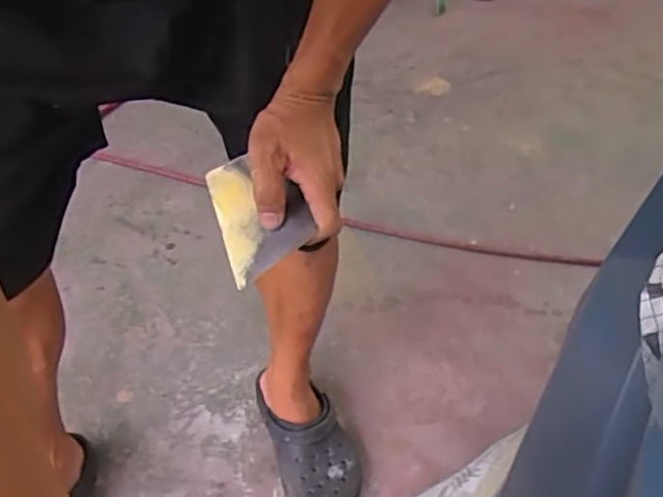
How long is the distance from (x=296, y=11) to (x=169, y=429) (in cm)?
65.1

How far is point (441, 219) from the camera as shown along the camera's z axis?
140.0cm

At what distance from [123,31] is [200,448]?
24.49 inches

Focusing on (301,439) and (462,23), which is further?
(462,23)

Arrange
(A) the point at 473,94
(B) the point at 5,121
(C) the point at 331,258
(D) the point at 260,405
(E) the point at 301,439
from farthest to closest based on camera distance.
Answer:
(A) the point at 473,94, (D) the point at 260,405, (E) the point at 301,439, (C) the point at 331,258, (B) the point at 5,121

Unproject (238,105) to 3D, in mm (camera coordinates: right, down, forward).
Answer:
(-84, -127, 596)

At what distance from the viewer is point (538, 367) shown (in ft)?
3.738

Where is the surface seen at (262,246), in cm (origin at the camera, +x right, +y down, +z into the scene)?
(-5.9, -0.1, 56.1)

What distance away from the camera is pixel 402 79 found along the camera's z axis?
5.981 feet

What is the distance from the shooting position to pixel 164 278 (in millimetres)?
1224

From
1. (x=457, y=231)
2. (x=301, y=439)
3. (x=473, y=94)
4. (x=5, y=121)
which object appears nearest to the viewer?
(x=5, y=121)

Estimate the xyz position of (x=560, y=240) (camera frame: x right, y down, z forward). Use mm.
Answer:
(489, -14, 1398)

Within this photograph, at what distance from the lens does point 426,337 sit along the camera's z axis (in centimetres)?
114.4

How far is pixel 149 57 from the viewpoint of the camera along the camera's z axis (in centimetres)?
56.3

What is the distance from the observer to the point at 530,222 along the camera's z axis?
1.429m

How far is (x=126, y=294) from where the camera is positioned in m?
1.169

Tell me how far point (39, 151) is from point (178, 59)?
146 millimetres

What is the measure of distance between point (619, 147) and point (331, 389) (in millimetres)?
1132

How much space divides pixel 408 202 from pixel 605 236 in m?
0.432

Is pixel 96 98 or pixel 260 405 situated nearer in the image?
pixel 96 98

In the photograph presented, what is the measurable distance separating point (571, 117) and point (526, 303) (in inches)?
30.86

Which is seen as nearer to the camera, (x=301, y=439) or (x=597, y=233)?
(x=301, y=439)

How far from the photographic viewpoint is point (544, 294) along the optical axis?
1241 mm
